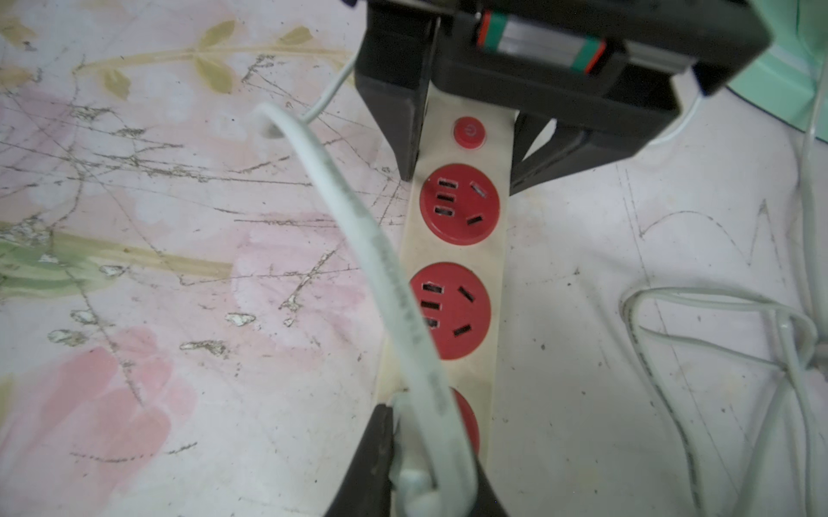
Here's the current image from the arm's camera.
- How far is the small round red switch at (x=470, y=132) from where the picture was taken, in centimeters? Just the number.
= 13.8
